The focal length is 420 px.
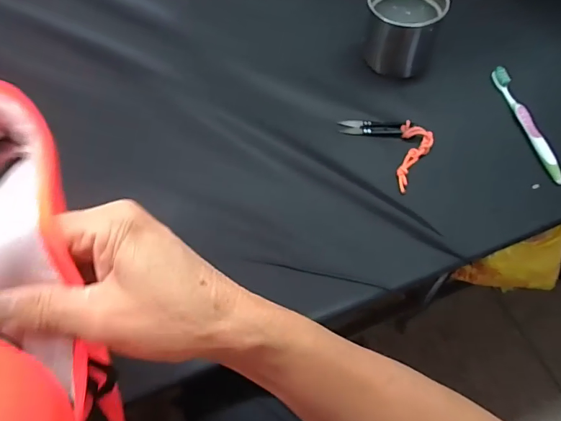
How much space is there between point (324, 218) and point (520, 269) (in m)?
0.385

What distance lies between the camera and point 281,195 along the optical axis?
0.558 metres

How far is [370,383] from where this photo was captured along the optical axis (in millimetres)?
243

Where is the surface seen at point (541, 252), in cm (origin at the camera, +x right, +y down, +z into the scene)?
(40.4, 6.5, 63.3)

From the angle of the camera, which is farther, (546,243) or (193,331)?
(546,243)

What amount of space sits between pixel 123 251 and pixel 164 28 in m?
0.863

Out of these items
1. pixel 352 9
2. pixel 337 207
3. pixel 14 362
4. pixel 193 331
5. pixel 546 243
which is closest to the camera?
pixel 14 362

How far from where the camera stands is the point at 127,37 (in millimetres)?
975

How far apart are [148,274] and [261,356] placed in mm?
74

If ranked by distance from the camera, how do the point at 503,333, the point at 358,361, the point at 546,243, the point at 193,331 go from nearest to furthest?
the point at 193,331
the point at 358,361
the point at 546,243
the point at 503,333

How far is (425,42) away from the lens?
1.812ft

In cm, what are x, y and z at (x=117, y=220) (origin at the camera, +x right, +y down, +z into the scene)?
(-8.0, 0.5, 20.9)

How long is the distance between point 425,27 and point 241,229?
360 mm

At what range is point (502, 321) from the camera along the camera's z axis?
1.201 meters

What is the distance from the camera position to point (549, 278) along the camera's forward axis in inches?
28.98

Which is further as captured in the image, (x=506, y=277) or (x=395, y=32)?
(x=506, y=277)

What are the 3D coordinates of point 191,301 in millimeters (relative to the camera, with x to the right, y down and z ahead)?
(-43, 44, 203)

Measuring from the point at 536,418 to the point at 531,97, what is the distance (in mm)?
847

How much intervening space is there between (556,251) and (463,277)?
18.3 cm

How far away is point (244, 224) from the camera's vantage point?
56.8 centimetres

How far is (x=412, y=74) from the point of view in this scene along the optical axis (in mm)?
586

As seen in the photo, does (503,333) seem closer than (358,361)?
No

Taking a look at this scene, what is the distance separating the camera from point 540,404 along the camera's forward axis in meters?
1.106
